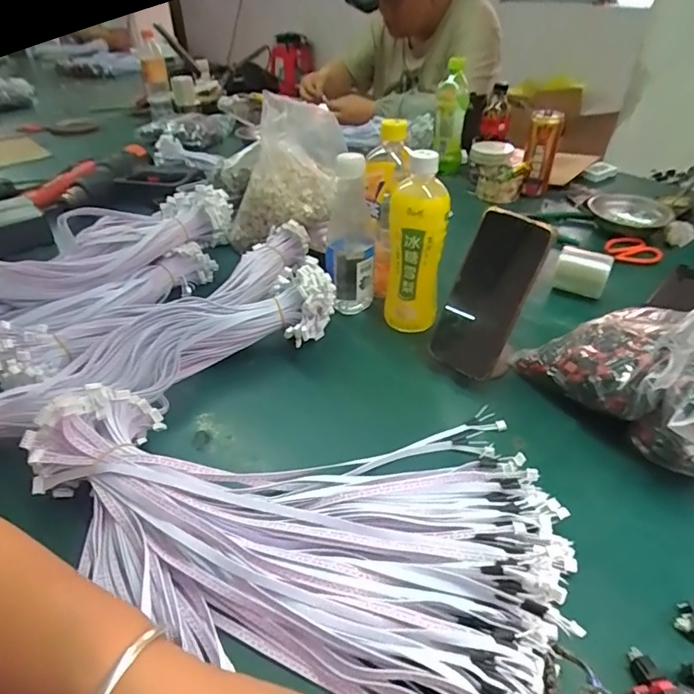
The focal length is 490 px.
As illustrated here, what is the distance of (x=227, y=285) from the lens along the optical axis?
64.1 centimetres

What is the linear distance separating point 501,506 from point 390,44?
1.289m

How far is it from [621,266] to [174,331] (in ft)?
2.198

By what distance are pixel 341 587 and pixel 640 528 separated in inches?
9.60

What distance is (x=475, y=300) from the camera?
0.506 m

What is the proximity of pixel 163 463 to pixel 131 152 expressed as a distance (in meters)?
0.886

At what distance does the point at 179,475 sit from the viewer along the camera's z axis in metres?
0.380

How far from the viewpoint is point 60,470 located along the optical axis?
388 millimetres

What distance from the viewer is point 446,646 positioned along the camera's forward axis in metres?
0.297

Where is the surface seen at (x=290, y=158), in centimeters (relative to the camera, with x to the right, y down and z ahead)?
(-8.9, -29.4, 76.0)

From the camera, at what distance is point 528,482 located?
39.4 centimetres

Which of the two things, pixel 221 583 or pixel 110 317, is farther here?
pixel 110 317

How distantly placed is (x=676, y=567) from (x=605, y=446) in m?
0.112

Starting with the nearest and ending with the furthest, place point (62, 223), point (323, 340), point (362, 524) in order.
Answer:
point (362, 524)
point (323, 340)
point (62, 223)

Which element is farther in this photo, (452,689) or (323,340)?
(323,340)

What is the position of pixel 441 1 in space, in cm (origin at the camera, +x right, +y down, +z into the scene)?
(22.6, -82.3, 116.0)

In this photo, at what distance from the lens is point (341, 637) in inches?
11.85

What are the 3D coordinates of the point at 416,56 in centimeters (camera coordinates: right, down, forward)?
(18.6, -77.5, 129.9)

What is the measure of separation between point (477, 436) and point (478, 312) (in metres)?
0.128

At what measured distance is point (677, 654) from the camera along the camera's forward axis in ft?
1.035

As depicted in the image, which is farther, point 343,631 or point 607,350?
point 607,350

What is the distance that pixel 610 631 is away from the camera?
0.324 metres

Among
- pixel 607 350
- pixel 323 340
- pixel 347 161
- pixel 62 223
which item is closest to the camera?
pixel 607 350
